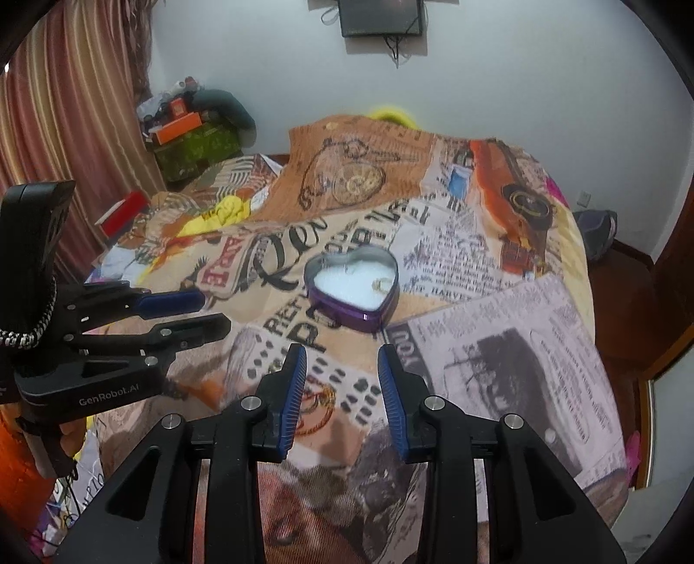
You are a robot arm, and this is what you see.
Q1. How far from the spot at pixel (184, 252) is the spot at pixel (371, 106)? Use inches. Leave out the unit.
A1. 50.4

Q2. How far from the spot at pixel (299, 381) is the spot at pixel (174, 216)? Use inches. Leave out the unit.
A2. 37.9

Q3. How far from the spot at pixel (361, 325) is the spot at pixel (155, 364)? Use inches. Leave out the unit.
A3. 7.4

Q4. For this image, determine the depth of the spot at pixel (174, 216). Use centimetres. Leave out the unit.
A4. 81.6

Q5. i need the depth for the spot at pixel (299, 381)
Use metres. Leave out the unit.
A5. 0.100

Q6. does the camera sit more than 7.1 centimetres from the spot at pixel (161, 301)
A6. Yep.

